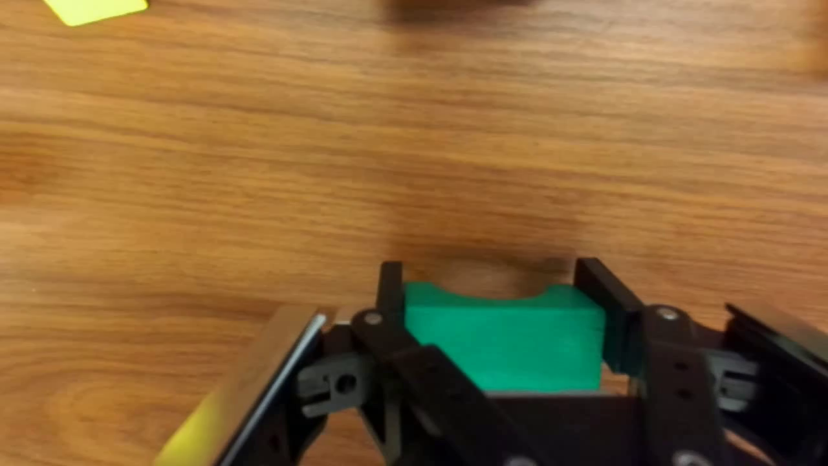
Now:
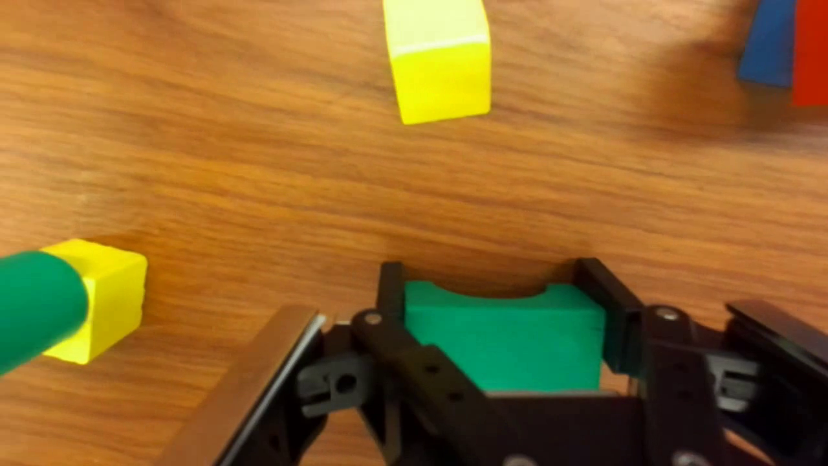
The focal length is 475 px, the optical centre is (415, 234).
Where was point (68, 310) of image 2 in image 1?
out of view
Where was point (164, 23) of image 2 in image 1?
out of view
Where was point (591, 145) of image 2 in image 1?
[253, 30]
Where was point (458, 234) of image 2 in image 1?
[144, 131]
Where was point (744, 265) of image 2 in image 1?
[424, 145]
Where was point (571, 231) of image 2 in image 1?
[252, 121]
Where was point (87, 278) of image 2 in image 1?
out of view
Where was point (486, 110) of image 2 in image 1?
out of view
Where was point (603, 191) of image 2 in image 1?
[274, 78]
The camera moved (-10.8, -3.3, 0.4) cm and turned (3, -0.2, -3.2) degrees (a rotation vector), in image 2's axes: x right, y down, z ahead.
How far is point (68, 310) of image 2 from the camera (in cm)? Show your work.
Match in image 1: out of view, so can't triangulate
Estimated depth ≈ 14.4 cm
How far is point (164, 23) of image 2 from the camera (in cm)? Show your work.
Match in image 1: out of view, so can't triangulate
Estimated depth ≈ 15.7 cm
